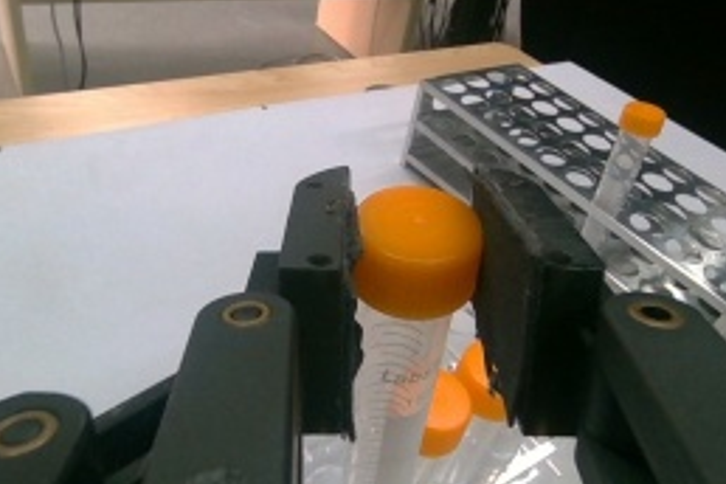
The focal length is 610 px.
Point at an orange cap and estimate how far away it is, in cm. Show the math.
Position in the image: (451, 412)
Endpoints: (439, 454), (458, 380)
Size in pixels = √((458 - 439)² + (454 - 380)²) = 76 px
True size ≈ 2.0 cm
Depth = focal length · true size / size in pixels = 610 · 2.0 / 76 = 16.1 cm
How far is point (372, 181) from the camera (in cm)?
45.1
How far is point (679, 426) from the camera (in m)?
0.054
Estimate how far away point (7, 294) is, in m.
0.315
